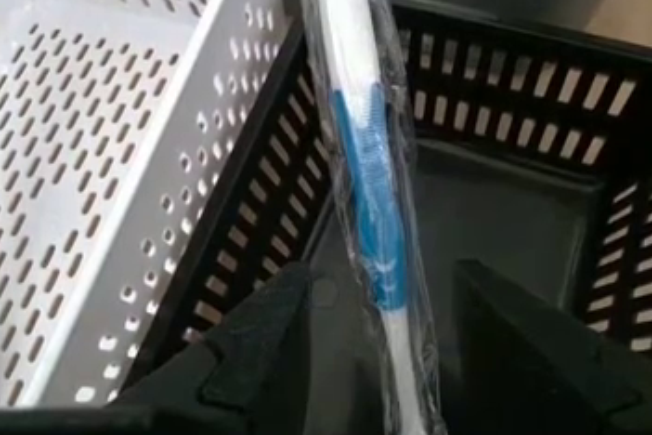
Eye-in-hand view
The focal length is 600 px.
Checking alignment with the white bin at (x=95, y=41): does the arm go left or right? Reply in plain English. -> I'd say left.
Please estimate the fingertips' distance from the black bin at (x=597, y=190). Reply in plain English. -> It measures 4in.
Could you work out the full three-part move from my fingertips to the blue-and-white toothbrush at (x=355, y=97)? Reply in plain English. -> Approximately 0in left, 1in up and 2in forward.
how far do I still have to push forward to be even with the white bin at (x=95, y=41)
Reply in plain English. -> About 6in, forward only.
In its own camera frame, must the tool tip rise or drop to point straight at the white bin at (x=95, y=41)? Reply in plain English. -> Head up to aim at the white bin at (x=95, y=41).
